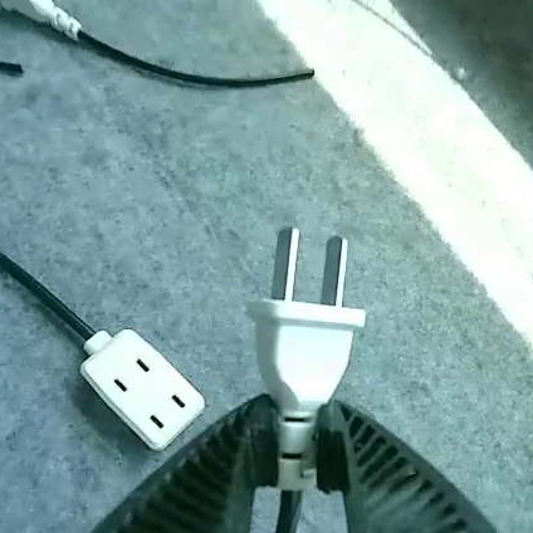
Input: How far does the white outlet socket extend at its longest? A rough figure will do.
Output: Approximately 2 inches.
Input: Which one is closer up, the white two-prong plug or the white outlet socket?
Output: The white two-prong plug.
